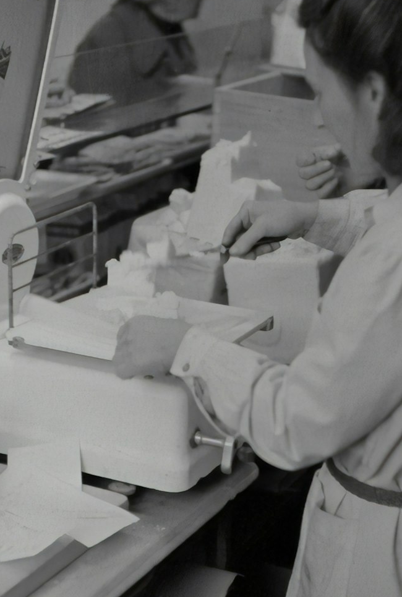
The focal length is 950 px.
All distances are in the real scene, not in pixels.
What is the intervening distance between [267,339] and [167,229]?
356 millimetres

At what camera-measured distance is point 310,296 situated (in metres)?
1.64

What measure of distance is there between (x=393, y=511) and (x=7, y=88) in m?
0.78

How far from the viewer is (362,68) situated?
37.2 inches

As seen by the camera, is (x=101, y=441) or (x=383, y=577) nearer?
(x=383, y=577)

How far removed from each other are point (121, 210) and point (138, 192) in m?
0.06

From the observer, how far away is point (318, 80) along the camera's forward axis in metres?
0.99

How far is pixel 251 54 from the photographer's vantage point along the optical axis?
7.14ft

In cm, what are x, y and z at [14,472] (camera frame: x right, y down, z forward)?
(-24, 23, 122)

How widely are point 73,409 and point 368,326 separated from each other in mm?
495

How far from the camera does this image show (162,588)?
132 centimetres

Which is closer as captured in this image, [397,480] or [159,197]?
[397,480]

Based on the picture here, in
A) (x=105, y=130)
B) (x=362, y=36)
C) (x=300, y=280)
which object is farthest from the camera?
(x=105, y=130)

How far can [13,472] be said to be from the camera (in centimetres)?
122

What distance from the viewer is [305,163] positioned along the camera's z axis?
5.24ft

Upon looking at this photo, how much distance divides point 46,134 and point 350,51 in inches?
42.1

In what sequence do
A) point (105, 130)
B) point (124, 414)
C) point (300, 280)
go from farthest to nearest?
point (105, 130) > point (300, 280) > point (124, 414)

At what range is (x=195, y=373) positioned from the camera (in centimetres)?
106

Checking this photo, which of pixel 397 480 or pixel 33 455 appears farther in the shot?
pixel 33 455

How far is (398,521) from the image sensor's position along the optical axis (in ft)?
3.44

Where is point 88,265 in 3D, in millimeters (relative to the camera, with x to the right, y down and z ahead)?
(-247, -72, 2077)

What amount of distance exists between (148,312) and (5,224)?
24 centimetres

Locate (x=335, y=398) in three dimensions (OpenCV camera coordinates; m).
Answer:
(0.13, 0.10, 0.93)
